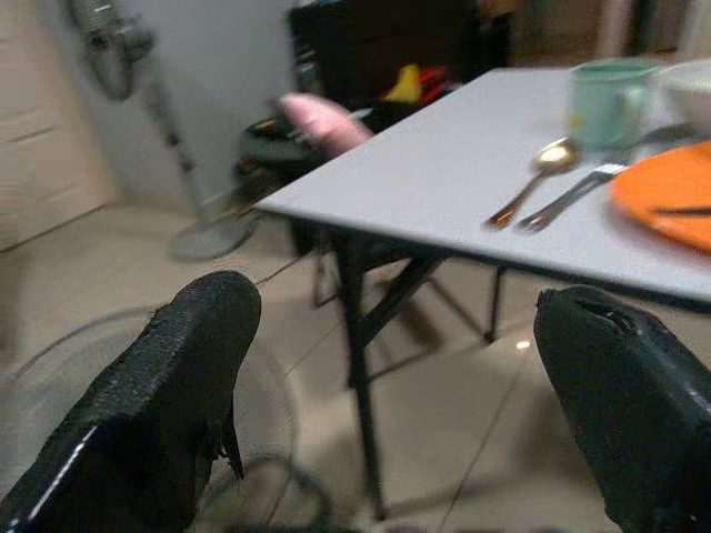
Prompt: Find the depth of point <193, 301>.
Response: 8.0 centimetres

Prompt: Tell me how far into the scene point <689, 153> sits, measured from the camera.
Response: 42.9 centimetres

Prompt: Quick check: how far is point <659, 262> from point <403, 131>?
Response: 41.7 centimetres

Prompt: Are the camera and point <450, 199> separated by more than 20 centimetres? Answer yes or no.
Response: Yes

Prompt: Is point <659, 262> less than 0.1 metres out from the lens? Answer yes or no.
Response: No

